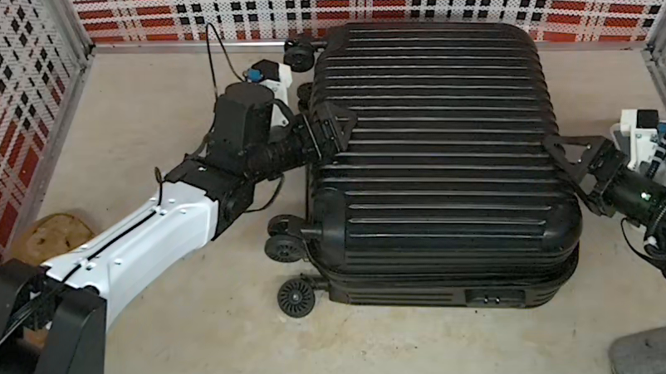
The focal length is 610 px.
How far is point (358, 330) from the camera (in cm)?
87.6
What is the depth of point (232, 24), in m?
1.26
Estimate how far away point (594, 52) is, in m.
1.27
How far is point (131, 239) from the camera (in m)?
0.53
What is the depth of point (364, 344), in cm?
85.8
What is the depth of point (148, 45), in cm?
128.4
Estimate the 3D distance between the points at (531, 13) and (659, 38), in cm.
26.1
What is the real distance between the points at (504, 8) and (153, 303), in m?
0.86
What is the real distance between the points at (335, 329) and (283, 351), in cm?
7.8
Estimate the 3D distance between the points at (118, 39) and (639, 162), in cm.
101.1
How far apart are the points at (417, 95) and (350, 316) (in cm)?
33.5
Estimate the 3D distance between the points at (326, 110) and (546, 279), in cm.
36.7
